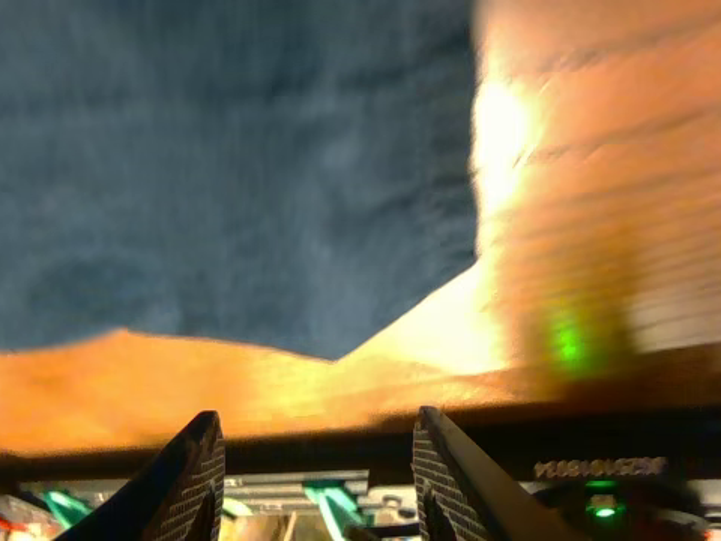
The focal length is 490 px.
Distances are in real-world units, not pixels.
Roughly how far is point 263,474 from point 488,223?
20.0cm

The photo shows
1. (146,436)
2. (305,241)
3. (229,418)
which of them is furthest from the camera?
(146,436)

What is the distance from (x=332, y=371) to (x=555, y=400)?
9.2cm

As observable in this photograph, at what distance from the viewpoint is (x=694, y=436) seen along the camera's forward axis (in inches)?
7.39

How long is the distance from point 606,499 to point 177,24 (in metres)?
0.21

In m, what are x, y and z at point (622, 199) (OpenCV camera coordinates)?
(0.067, -0.018, 0.131)

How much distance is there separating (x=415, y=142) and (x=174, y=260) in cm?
9.3

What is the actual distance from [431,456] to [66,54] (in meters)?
0.12

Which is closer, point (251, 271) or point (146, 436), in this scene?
point (251, 271)

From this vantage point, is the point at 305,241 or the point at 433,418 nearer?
the point at 433,418

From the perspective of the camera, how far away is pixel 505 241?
14.6cm

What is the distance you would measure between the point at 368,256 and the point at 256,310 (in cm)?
5.3

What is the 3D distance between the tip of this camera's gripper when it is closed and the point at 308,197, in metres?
0.07

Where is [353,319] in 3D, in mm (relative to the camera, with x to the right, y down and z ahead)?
(-3, 18, 180)

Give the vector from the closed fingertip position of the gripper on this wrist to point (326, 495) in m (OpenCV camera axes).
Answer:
(-0.010, 0.089, 0.172)

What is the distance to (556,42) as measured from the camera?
0.10m

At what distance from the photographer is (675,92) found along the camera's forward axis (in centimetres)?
11.0

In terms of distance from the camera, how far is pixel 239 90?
11.7 cm

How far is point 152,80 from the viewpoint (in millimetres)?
116

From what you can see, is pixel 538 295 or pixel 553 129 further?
pixel 538 295

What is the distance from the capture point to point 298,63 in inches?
4.38

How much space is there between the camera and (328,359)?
203 mm

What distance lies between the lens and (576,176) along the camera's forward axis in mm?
127

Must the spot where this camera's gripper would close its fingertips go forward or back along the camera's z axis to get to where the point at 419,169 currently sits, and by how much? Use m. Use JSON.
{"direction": "forward", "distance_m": 0.035}

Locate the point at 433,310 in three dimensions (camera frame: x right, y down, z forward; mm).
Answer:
(25, 14, 172)

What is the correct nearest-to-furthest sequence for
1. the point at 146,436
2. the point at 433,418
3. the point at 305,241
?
the point at 433,418 → the point at 305,241 → the point at 146,436

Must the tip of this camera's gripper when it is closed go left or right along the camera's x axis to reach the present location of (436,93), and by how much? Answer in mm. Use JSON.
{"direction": "right", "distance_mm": 26}
